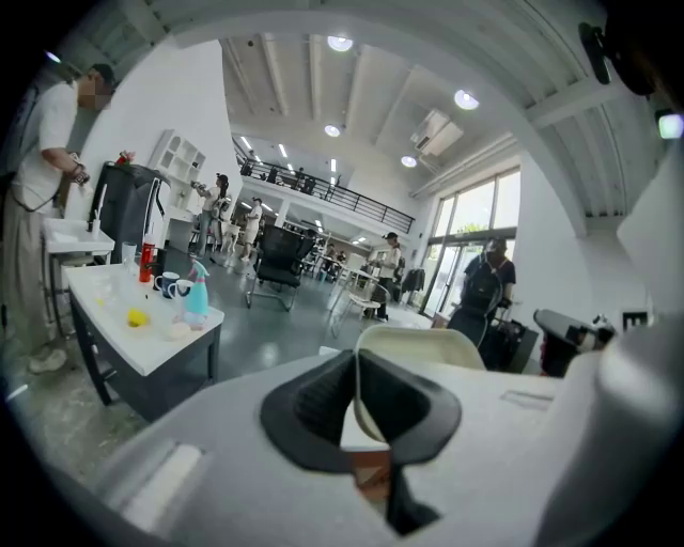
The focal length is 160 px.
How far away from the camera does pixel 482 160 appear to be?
2.895 metres

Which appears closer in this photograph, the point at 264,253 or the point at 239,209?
the point at 264,253

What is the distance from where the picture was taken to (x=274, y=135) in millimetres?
4840

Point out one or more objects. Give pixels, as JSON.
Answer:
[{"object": "cream chair", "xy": [428, 344]}]

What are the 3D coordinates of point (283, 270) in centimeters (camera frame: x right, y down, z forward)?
(-82.0, 0.5, 195.9)

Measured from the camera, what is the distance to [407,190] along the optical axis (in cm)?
595.6

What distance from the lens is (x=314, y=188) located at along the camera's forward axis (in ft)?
19.224

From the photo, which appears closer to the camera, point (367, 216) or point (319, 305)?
point (319, 305)

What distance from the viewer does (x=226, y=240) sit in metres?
3.543

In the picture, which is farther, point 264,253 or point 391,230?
point 391,230

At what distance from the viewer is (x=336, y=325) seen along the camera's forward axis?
79.30 inches

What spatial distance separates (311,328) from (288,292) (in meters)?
1.070

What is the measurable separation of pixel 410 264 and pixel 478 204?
9.334 feet

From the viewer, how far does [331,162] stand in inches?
237.02

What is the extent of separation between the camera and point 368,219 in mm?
5699

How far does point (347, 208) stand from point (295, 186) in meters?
2.253

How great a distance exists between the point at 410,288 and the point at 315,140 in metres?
6.406

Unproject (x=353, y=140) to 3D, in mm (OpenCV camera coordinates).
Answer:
(183, -5080, 5287)
